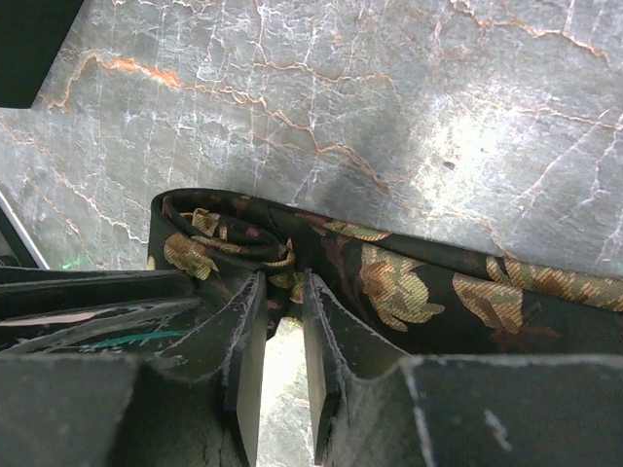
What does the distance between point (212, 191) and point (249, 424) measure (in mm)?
101

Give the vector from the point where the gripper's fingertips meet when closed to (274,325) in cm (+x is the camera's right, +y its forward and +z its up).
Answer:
(-0.4, 0.6, -1.7)

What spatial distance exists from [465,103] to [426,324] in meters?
0.066

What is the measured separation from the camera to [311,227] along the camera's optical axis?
0.150m

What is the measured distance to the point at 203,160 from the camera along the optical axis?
0.186 meters

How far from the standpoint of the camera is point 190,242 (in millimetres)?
146

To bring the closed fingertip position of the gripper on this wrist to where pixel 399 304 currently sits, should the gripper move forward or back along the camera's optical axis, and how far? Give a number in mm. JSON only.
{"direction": "back", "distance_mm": 20}

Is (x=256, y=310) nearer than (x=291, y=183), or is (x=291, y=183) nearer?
(x=256, y=310)

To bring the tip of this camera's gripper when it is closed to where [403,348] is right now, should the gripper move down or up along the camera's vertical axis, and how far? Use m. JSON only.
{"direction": "down", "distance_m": 0.018}

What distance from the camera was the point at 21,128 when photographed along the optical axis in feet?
0.903

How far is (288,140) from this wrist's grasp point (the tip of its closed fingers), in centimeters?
5.4

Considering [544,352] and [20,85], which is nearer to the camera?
[544,352]

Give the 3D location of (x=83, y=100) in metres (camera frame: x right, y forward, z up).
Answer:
(-0.129, 0.230, 0.075)

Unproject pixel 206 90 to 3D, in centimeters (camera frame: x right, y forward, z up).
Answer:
(-4.5, 17.9, 6.1)

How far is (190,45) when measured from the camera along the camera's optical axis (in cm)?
18.0

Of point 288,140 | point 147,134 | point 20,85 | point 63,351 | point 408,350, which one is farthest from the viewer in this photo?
point 20,85

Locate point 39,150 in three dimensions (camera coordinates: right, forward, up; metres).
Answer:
(-0.179, 0.266, 0.055)

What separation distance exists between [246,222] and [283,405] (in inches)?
3.22

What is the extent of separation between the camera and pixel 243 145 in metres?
0.172

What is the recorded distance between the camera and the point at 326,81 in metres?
0.148

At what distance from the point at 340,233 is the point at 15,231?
27.8 cm

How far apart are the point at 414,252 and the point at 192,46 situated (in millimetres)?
130

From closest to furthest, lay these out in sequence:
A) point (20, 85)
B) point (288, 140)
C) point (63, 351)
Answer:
point (63, 351) < point (288, 140) < point (20, 85)

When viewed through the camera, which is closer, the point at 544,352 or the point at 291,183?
the point at 544,352

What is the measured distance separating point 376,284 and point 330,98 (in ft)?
0.218

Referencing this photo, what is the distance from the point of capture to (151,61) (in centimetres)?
19.5

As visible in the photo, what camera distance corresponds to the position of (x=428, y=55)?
12.8 centimetres
